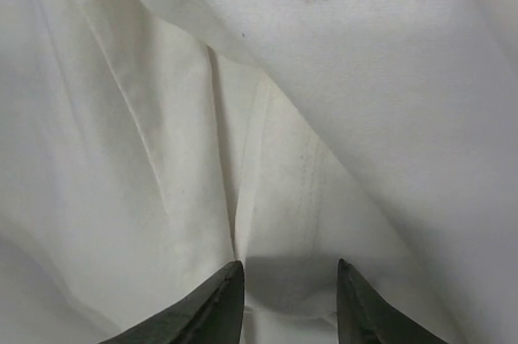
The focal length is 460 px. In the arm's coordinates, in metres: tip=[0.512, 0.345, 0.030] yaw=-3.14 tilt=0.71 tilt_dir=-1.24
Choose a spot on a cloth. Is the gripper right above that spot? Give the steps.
Cloth: pixel (433, 114)
Spot straight below the gripper: (288, 274)
Offset right in the image ≈ 0.043 m
Offset up in the image ≈ 0.050 m
Image right, in the arm's axes = (cos(yaw), sin(yaw)) = (cos(-3.14), sin(-3.14)) = (-1.000, -0.002)
Image up, in the arm's axes = (-sin(yaw), cos(yaw)) = (0.002, -1.000)
Move = offset right · image right + offset up · image up = 0.043 · (-1.000, -0.002) + 0.050 · (0.002, -1.000) = (-0.043, -0.050) m
Target = tip + move = (0.512, 0.345) + (-0.043, -0.050) = (0.469, 0.295) m
Distance to move = √((-0.043)² + (-0.050)²) = 0.066 m
Lined up (within 0.02 m)? 0.066 ≥ 0.02, so no
